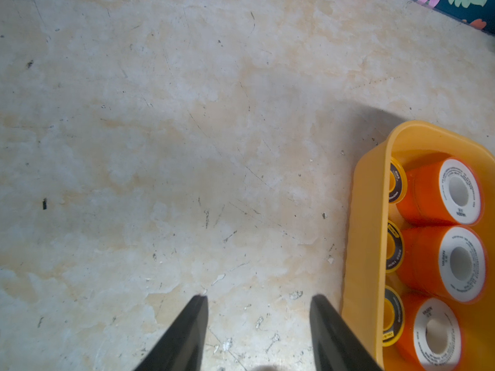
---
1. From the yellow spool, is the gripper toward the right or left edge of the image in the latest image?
left
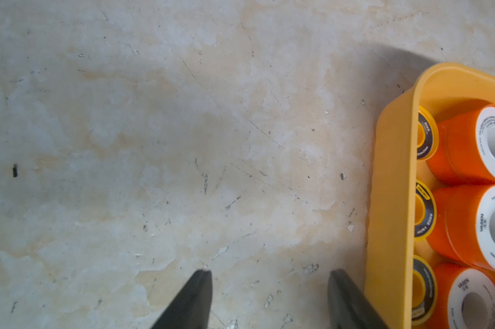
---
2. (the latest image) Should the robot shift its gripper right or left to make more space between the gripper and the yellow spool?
left
